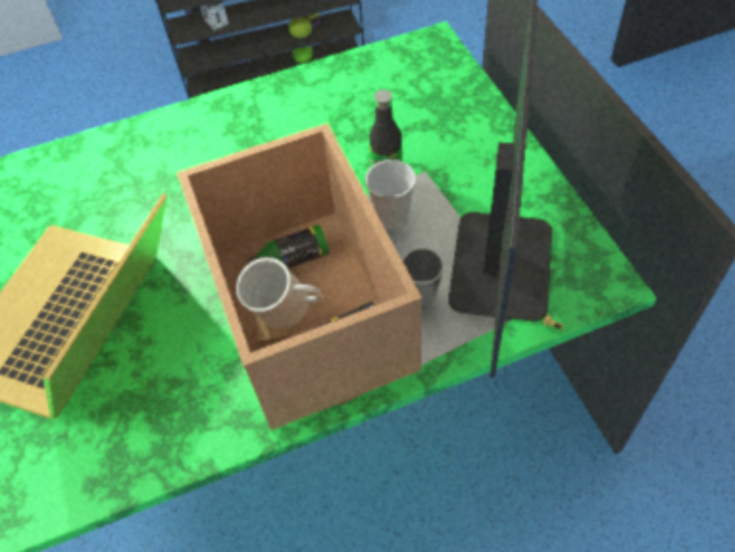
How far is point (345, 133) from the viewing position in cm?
153.2

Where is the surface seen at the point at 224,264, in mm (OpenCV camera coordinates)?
(-261, -21, 1358)

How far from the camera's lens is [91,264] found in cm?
136.4

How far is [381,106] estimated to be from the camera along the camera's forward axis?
1254mm

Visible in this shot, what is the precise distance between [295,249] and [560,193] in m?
0.52

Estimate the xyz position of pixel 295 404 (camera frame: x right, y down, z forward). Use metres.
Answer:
(-0.109, 0.196, 1.139)

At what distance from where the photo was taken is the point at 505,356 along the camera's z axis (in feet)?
4.01

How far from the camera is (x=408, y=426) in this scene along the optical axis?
204.1 cm

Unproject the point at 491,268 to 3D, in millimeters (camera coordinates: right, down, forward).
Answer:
(216, -13, 1288)

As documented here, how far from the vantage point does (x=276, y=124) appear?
1560 mm

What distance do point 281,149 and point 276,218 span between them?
0.17 meters

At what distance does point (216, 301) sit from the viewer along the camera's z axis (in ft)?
4.32

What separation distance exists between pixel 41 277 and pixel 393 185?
0.66 meters

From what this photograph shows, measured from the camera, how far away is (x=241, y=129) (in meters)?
1.56

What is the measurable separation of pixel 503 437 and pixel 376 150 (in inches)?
39.62

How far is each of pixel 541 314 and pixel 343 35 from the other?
185.3 cm

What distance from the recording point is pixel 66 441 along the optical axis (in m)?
1.19
